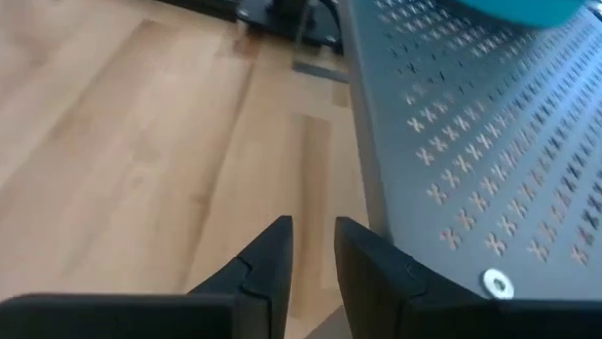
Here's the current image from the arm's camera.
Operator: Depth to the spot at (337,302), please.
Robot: 9.4 inches.
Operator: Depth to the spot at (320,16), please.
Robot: 16.6 inches.
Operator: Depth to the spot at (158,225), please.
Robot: 9.3 inches.
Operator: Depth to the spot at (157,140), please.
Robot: 11.0 inches.
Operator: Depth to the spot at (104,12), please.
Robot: 14.2 inches.
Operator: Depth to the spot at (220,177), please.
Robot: 10.8 inches.
